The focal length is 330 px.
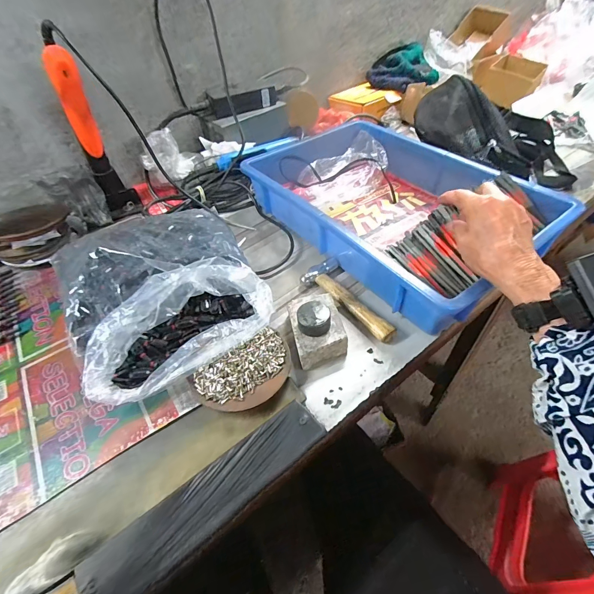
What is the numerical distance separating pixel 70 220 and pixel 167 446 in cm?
48.5

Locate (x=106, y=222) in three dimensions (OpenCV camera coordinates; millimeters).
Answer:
(-342, -134, 600)

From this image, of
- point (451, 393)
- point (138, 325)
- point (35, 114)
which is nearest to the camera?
point (138, 325)

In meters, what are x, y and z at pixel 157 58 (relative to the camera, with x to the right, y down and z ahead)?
(-0.247, -0.420, 0.597)

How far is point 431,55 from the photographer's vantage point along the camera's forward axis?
92.9 centimetres

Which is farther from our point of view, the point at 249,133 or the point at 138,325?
the point at 249,133

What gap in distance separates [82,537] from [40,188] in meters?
0.570

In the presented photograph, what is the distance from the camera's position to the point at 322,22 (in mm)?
740

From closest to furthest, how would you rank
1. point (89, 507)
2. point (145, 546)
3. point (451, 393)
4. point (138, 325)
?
point (145, 546), point (89, 507), point (138, 325), point (451, 393)

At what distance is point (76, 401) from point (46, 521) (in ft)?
0.391

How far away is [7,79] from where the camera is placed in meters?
0.499

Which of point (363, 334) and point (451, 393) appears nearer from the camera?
point (363, 334)

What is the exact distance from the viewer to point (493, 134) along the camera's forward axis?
61.9 cm

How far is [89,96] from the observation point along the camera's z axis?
0.571m

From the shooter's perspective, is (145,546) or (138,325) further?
(138,325)

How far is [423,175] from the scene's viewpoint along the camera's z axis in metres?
0.597

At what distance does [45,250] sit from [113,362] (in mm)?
307

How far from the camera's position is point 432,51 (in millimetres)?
927

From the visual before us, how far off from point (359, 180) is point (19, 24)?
55.2 centimetres

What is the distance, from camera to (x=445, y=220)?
42.0cm

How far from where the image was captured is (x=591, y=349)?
0.866 ft

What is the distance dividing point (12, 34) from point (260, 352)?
22.35 inches

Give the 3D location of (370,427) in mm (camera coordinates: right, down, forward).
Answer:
(208, 372, 917)
